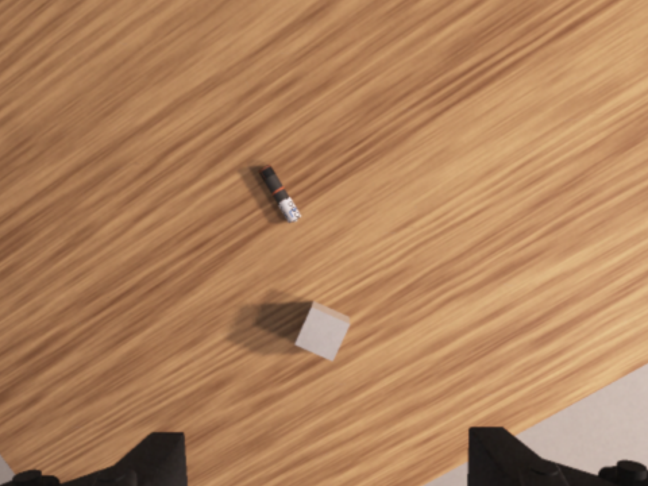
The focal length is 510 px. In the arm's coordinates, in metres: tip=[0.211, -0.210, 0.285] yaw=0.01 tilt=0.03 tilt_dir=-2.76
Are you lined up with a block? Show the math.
Block: at (323, 331)
Spot straight below the gripper: (334, 301)
Gap right in the image ~ -0.008 m
Gap up in the image ~ -0.017 m
Image right, in the arm's axes = (cos(yaw), sin(yaw)) = (cos(0.01), sin(0.01)) = (1.000, 0.010)
Image up, in the arm's axes = (-sin(yaw), cos(yaw)) = (-0.010, 1.000)
Move = gap right * image right + gap up * image up = -0.008 * (1.000, 0.010) + (-0.017) * (-0.010, 1.000) = (-0.008, -0.017) m
New position = tip + move = (0.211, -0.210) + (-0.008, -0.017) = (0.203, -0.227) m
Distance to move = sqrt((-0.008)**2 + (-0.017)**2) = 0.019 m
Lined up (within 0.02 m)? 0.019 < 0.02, so yes
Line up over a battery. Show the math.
Battery: at (280, 193)
Spot straight below the gripper: (334, 301)
Gap right in the image ~ -0.038 m
Gap up in the image ~ 0.082 m
Image right, in the arm's axes = (cos(yaw), sin(yaw)) = (cos(0.01), sin(0.01)) = (1.000, 0.010)
Image up, in the arm's axes = (-sin(yaw), cos(yaw)) = (-0.010, 1.000)
Move = gap right * image right + gap up * image up = -0.038 * (1.000, 0.010) + 0.082 * (-0.010, 1.000) = (-0.039, 0.082) m
New position = tip + move = (0.211, -0.210) + (-0.039, 0.082) = (0.172, -0.128) m
Distance to move = sqrt((-0.039)**2 + 0.082**2) = 0.091 m
Lined up already (within 0.02 m)? 0.091 >= 0.02, so no
